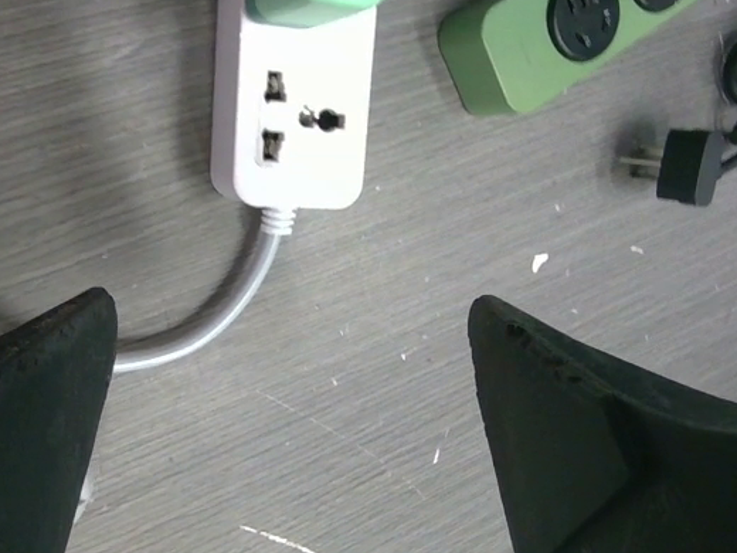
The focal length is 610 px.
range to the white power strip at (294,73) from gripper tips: 8.9 centimeters.
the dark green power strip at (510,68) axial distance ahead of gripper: 11.8 centimeters.
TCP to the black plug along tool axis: 11.4 centimeters.
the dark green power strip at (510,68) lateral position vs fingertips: Right by 8.4 centimeters.
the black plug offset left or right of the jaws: Right by 17.3 centimeters.
